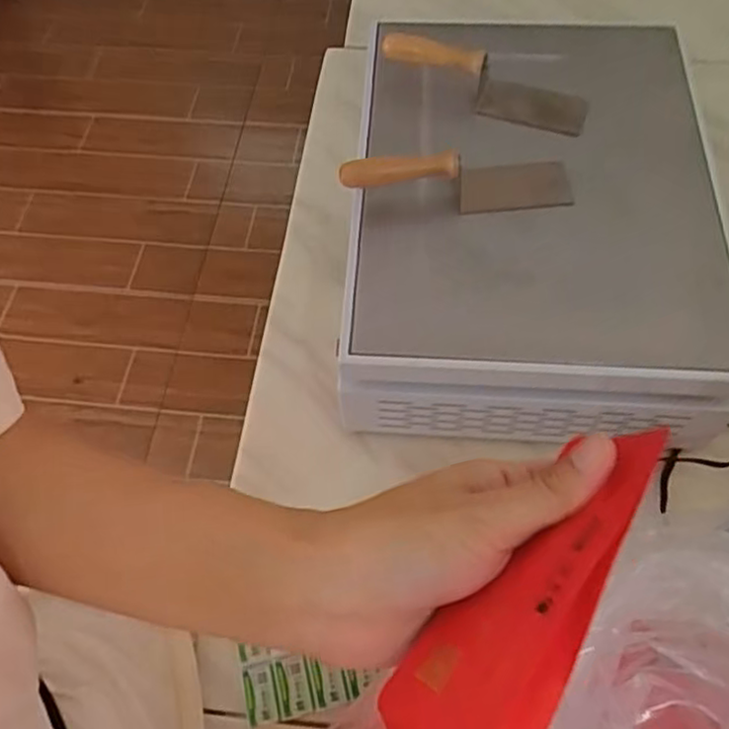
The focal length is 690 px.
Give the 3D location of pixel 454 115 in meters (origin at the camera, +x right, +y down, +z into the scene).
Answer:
(0.086, -0.239, 0.660)

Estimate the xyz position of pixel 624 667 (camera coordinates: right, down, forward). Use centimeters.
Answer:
(13.6, 15.8, 36.1)

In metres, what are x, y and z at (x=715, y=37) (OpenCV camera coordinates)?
(0.551, -0.514, 1.084)

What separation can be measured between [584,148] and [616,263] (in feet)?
0.42

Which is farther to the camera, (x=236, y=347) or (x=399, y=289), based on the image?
(x=236, y=347)

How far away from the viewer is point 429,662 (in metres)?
0.23

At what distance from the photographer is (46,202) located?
164.7 cm

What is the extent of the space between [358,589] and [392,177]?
409 millimetres

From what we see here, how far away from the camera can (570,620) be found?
20.7 cm

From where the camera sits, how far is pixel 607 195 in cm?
59.3

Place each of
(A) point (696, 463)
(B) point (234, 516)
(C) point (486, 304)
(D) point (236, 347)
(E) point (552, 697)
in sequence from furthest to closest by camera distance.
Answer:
1. (D) point (236, 347)
2. (A) point (696, 463)
3. (C) point (486, 304)
4. (B) point (234, 516)
5. (E) point (552, 697)

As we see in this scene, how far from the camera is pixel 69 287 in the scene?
1.56m

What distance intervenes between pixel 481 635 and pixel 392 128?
55.9 cm

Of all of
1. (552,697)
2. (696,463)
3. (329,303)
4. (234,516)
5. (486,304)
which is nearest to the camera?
(552,697)

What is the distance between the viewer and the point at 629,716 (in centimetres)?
36.0

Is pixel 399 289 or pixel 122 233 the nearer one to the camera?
pixel 399 289

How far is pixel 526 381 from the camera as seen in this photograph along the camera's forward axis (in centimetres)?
52.8

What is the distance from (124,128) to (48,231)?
388 millimetres

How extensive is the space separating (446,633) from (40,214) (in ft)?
5.46

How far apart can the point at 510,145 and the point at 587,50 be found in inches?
5.64

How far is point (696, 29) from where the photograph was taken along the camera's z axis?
1.08 m

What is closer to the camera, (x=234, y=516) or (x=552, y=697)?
(x=552, y=697)

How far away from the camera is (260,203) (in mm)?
1695
